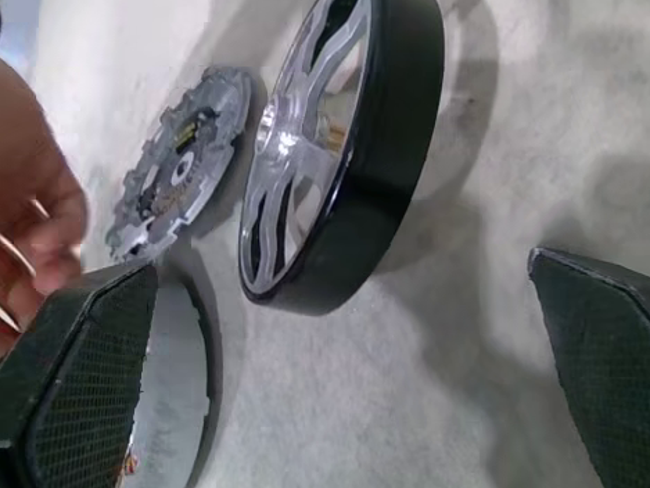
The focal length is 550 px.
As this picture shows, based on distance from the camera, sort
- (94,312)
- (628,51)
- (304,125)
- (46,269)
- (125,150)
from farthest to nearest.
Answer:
(125,150)
(46,269)
(304,125)
(628,51)
(94,312)

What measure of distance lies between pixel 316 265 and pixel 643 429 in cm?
6.0

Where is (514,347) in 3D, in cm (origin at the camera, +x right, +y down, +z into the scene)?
(3.7, 2.0, 10.8)

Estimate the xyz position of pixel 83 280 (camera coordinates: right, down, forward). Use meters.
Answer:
(-0.037, 0.006, 0.083)

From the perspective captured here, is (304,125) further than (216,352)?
No

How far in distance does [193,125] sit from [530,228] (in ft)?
0.520

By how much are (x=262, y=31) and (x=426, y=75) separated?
0.437 ft

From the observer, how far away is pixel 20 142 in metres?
0.179

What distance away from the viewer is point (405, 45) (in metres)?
0.103

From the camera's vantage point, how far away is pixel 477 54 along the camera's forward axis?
0.409 ft

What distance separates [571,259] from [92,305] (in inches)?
2.94

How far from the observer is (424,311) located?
12.6 cm

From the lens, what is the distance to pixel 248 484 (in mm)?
174

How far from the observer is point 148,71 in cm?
31.8

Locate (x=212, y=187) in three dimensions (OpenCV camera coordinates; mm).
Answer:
(-41, -20, 195)

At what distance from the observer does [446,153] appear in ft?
0.418

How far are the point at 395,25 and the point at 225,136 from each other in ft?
0.359

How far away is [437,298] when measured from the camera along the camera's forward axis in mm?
124

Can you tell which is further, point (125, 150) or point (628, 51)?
point (125, 150)

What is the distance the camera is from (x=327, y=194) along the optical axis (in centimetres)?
10.2

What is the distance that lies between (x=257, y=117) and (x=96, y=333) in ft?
0.496

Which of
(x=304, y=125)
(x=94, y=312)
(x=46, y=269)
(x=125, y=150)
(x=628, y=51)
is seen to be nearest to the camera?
(x=94, y=312)

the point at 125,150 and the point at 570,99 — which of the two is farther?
the point at 125,150
